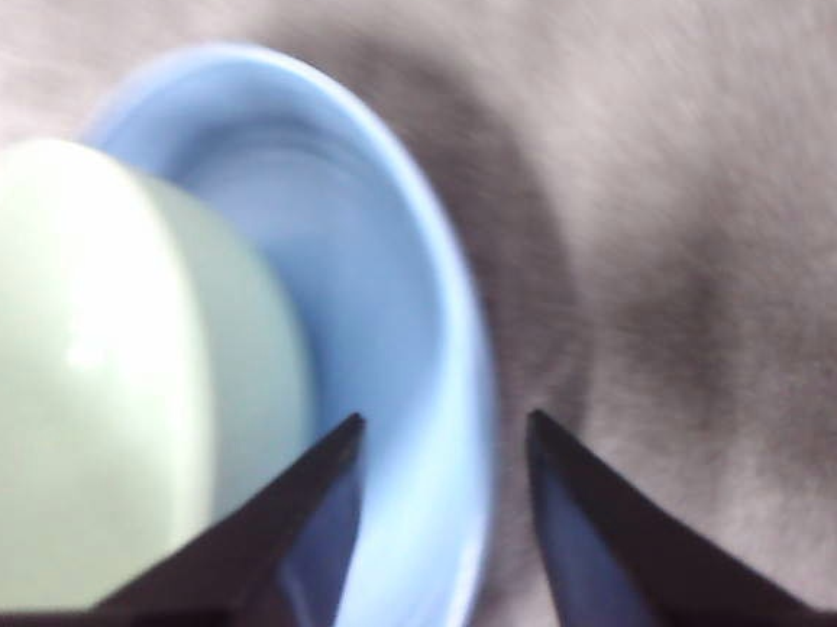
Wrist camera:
the blue plate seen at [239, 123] lateral side relative to the gripper = left
the blue plate vertical misalignment, end effector frame (mm; use signs: + is down) = -44
the blue plate approach depth from the jaw tips (mm) = 97
